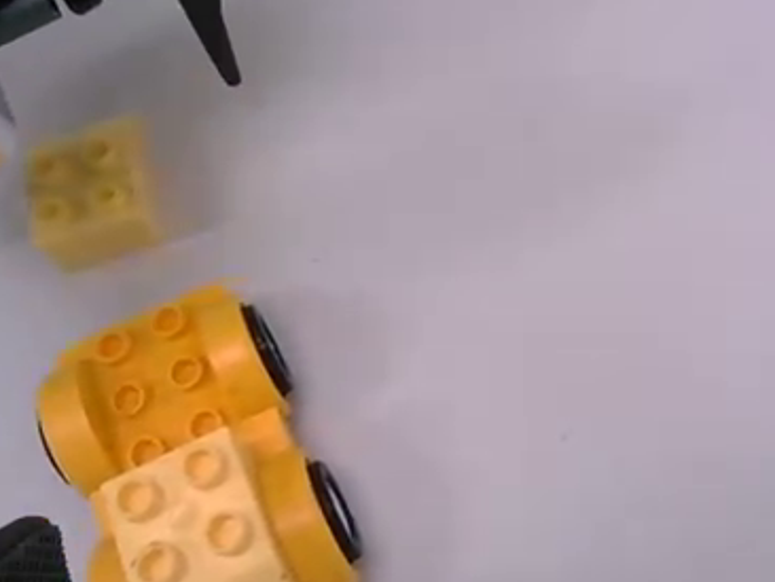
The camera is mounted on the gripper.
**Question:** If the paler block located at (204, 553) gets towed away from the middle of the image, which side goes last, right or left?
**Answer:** right

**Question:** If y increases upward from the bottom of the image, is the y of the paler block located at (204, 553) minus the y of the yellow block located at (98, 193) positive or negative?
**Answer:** negative

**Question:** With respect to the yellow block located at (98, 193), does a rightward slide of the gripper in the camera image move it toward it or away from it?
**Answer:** away from it

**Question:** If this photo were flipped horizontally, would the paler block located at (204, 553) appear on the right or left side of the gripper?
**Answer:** right

